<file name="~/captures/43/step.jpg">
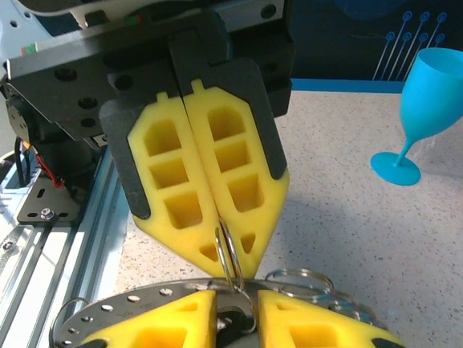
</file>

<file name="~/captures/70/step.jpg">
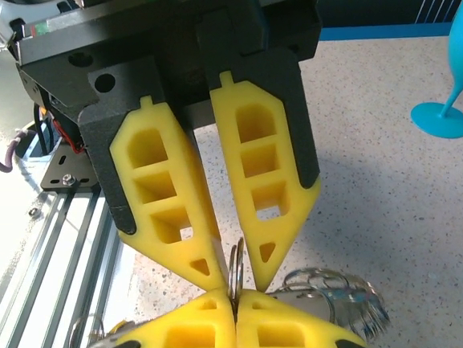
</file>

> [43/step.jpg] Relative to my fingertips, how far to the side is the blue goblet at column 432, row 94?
Right by 22.6 cm
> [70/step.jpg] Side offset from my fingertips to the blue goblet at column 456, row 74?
Right by 26.1 cm
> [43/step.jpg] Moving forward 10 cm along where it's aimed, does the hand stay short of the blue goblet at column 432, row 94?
Yes
